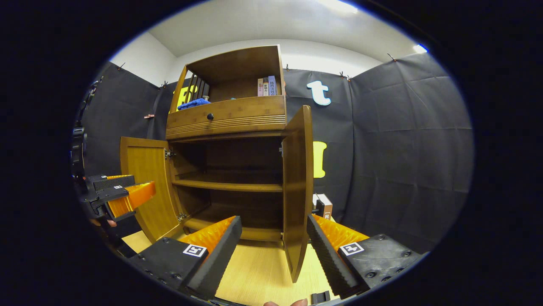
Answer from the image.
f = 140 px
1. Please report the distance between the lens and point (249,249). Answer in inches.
19.3
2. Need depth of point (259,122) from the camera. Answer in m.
0.453
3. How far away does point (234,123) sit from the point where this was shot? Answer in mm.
463
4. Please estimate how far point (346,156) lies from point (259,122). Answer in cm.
86.2
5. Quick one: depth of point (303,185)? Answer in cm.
20.1
